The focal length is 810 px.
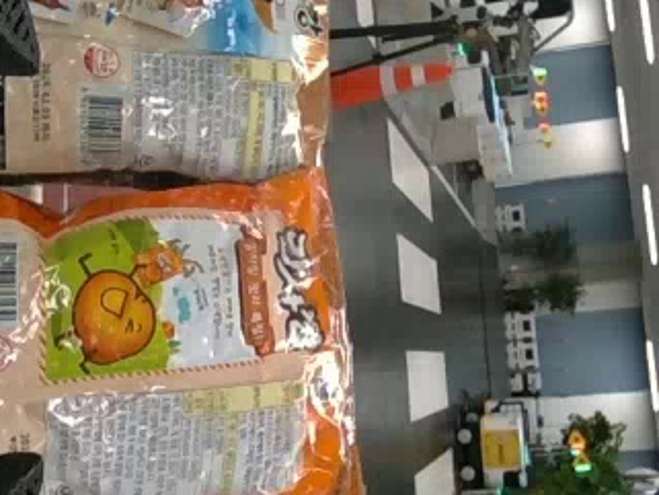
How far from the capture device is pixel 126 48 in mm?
376

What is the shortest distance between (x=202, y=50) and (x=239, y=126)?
39 mm

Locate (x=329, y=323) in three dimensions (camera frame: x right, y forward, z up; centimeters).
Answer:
(0.0, 40.0, -3.8)

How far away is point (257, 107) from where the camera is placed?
39.9cm

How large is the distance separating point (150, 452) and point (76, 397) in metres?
0.039

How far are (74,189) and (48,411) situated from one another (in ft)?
0.382

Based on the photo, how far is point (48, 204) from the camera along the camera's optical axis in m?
0.380

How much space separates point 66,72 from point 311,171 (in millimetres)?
128

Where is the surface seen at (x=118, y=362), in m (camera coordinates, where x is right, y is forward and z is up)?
(-0.085, 0.330, -0.047)

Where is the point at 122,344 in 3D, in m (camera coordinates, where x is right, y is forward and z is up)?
(-0.084, 0.331, -0.039)

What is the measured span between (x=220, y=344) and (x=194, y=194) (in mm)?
71

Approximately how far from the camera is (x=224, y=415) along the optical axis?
0.349 m

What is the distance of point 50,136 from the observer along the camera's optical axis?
1.205 ft

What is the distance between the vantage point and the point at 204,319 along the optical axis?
1.144 ft

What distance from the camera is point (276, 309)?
0.375 meters

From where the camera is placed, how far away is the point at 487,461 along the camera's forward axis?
26.558ft

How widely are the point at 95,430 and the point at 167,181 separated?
13.3 cm

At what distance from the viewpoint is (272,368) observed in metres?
0.366
